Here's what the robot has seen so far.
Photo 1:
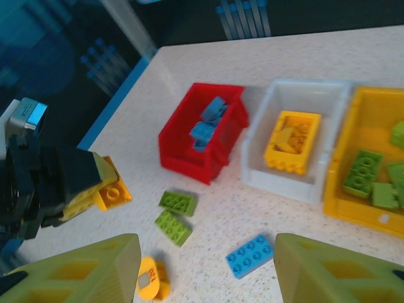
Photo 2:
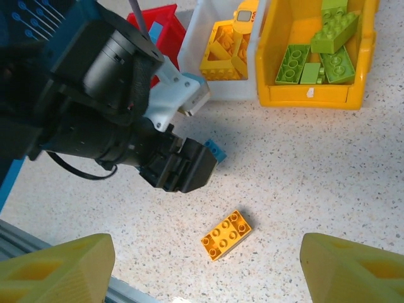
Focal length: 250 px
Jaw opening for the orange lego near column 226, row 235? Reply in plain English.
Roughly 1.3 inches.
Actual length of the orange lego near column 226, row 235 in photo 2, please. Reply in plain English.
Maybe 2.5 inches.
